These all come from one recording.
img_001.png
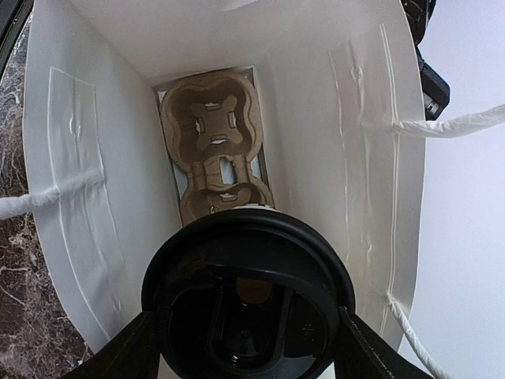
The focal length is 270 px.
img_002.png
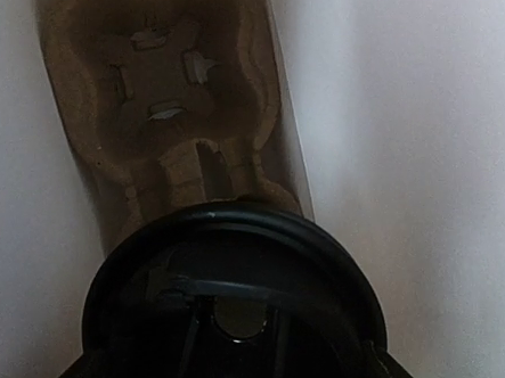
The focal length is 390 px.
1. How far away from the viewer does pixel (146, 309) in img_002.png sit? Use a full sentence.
The range from the camera to pixel (146, 309) in img_002.png is 8.2 centimeters.
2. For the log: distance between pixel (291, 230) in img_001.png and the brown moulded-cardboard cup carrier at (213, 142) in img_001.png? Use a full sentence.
distance from pixel (291, 230) in img_001.png to the brown moulded-cardboard cup carrier at (213, 142) in img_001.png is roughly 22.1 centimeters
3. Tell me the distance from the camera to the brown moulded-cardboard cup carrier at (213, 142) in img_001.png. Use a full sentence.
The camera's distance to the brown moulded-cardboard cup carrier at (213, 142) in img_001.png comes out to 29.7 centimeters.
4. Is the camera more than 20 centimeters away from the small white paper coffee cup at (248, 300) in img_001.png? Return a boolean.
False
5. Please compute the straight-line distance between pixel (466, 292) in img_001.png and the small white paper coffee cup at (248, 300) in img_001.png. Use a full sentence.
The real-world distance between pixel (466, 292) in img_001.png and the small white paper coffee cup at (248, 300) in img_001.png is approximately 61.3 centimeters.
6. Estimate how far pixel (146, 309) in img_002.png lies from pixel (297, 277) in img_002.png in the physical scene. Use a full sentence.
Pixel (297, 277) in img_002.png and pixel (146, 309) in img_002.png sit about 3.4 centimeters from each other.
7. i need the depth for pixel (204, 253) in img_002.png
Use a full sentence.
The range from the camera to pixel (204, 253) in img_002.png is 8.9 centimeters.
